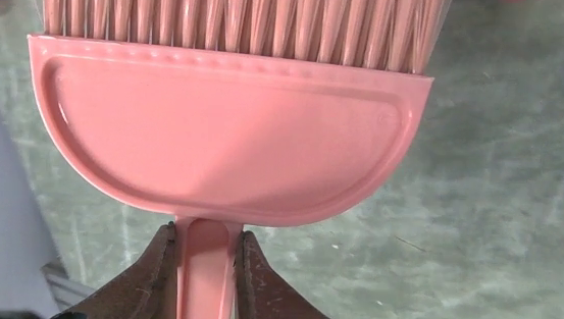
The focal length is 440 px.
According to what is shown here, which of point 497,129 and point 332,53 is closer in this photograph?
point 332,53

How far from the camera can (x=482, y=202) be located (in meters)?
0.22

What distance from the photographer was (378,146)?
5.33 inches

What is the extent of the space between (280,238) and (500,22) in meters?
0.17

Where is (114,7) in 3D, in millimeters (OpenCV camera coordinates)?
(-49, -44, 126)

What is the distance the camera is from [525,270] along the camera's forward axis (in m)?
0.22

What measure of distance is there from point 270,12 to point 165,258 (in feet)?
0.24

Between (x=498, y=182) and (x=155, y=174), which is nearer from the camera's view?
(x=155, y=174)

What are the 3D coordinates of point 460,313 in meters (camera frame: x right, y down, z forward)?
(0.098, 0.085, 0.250)

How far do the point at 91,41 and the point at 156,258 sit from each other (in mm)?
65

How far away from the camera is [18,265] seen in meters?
0.48

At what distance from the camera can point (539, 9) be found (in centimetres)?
18.2

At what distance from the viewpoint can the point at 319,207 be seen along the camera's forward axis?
0.456 ft

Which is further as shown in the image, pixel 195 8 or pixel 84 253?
pixel 84 253

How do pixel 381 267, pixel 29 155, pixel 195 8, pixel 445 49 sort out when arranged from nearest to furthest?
pixel 195 8, pixel 445 49, pixel 381 267, pixel 29 155

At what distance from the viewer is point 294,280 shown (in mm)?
305

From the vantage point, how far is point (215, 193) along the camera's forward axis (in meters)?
0.14

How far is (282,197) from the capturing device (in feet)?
0.45

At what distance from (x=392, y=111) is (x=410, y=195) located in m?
0.12

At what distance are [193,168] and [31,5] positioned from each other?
0.29m

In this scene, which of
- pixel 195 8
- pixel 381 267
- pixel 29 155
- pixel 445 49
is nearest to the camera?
pixel 195 8

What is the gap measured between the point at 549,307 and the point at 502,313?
0.072 feet

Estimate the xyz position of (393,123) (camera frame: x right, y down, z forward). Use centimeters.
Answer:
(3.2, -1.0, 13.4)
